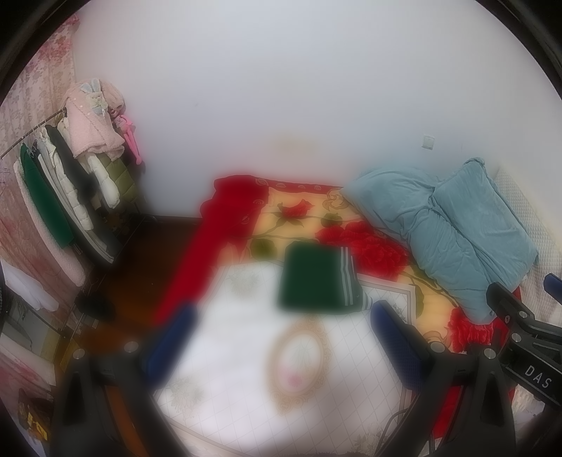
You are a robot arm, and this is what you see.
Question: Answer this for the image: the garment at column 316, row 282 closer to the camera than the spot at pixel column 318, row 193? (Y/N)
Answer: Y

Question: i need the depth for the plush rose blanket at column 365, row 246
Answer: Around 36.2 in

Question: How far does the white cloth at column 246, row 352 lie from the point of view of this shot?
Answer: Around 24.8 in

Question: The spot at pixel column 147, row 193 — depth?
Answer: Around 58.3 in

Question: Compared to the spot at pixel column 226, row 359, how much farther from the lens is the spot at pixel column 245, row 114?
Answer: Around 15.7 in

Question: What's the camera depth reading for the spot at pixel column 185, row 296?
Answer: Around 29.6 in

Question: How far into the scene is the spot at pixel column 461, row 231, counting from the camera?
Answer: Around 27.8 in

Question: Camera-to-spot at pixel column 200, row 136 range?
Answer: Around 44.2 in

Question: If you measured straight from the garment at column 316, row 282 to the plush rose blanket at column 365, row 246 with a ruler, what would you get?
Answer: Around 13.0 in

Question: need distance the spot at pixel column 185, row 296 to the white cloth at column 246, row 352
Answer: Around 12.6 in

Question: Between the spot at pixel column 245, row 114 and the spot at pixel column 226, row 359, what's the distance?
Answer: Around 44.8 in

